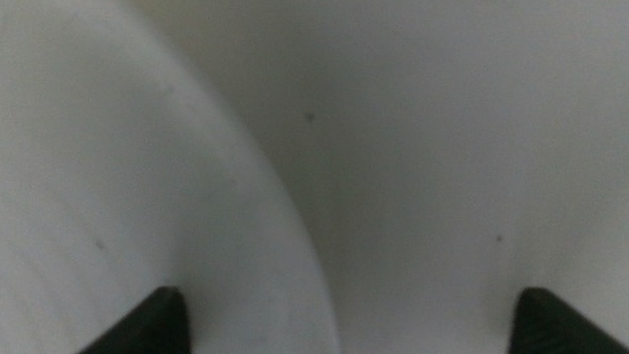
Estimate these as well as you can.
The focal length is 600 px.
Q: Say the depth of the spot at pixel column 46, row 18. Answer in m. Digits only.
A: 0.110
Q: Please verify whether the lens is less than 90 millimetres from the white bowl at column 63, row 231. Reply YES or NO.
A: NO
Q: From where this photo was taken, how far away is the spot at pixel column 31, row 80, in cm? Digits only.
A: 11.3
